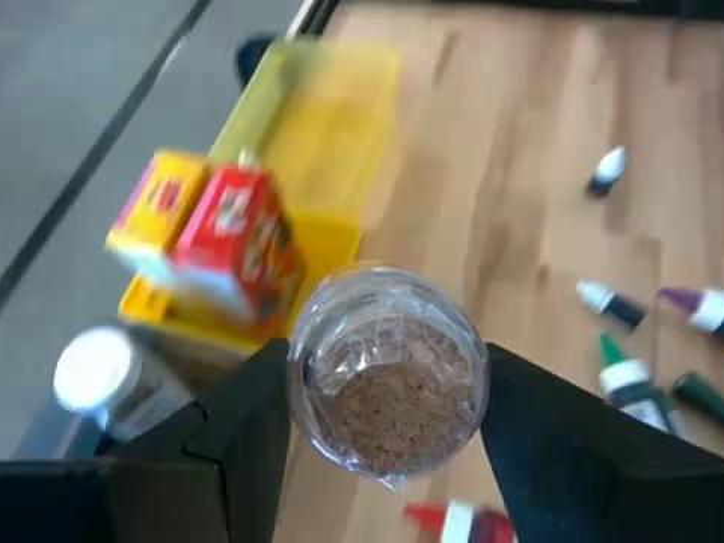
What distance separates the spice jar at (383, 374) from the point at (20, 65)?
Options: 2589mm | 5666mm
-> 2589mm
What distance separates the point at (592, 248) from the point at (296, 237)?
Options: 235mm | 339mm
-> 235mm
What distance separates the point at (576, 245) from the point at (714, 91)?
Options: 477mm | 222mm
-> 222mm
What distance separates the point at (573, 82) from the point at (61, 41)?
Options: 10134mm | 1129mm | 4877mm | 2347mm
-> 2347mm
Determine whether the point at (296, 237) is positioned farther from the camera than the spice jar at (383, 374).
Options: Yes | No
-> Yes
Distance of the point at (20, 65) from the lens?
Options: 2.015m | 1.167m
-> 2.015m
